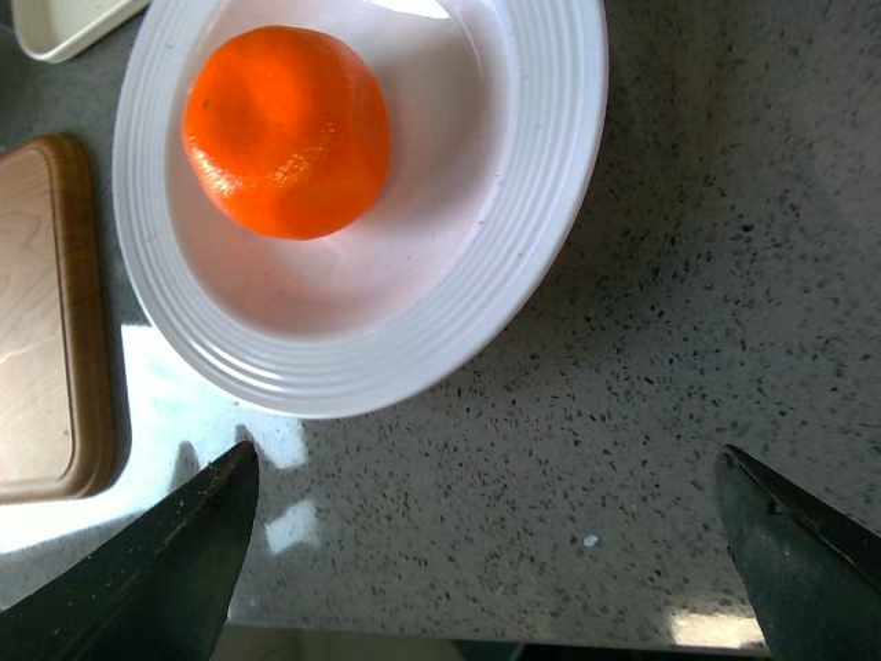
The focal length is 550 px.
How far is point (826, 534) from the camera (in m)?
0.076
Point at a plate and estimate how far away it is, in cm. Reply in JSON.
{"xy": [340, 324], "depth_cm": 21.2}
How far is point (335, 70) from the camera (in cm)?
18.2
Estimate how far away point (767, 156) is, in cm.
17.3
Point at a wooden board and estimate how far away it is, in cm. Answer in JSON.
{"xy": [57, 426], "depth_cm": 31.1}
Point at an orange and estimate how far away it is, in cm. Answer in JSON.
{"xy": [285, 117], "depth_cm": 17.5}
